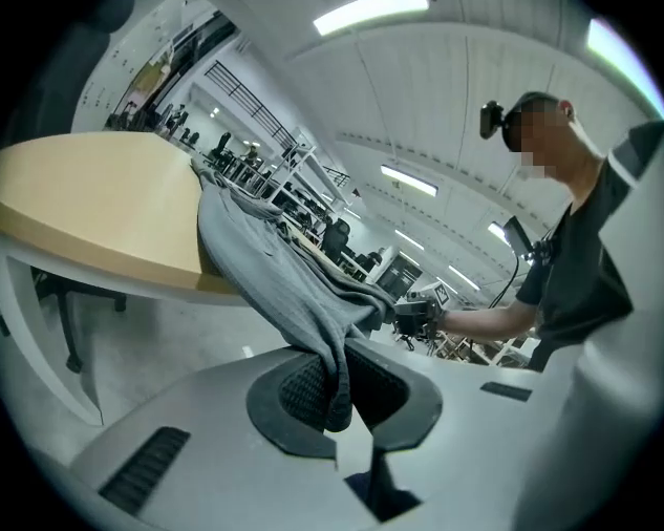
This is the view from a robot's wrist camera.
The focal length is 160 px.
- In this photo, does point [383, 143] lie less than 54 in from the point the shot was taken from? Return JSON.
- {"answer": false}
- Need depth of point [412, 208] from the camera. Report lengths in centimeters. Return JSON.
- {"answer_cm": 388.4}
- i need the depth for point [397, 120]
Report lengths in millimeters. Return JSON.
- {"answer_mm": 1769}
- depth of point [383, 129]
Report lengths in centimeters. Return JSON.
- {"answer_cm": 214.3}
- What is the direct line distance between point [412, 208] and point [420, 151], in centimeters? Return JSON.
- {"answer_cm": 201.5}
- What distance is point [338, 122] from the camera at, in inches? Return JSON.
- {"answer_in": 105.3}
